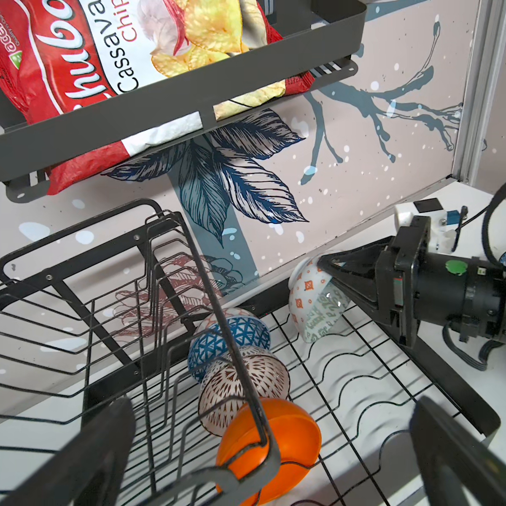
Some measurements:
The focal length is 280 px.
> Tell me the sideways offset of the grey-green patterned bowl at (313, 302) relative to the end effector.
A. 5 cm to the right
B. 5 cm to the left
A
> Estimate how far from the lens the grey-green patterned bowl at (313, 302) is.
A. 30 cm
B. 43 cm
C. 21 cm
A
